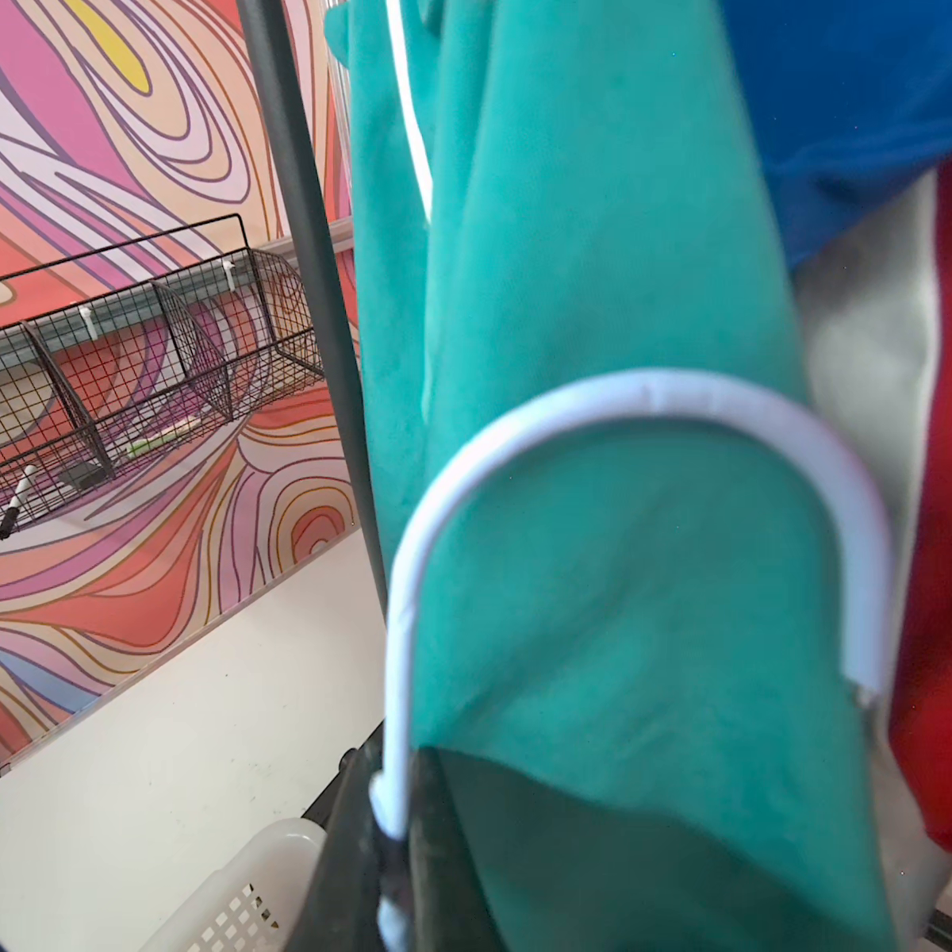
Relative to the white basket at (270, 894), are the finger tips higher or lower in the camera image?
higher
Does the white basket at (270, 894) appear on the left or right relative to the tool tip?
left
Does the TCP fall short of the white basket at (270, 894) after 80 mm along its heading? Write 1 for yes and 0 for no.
1
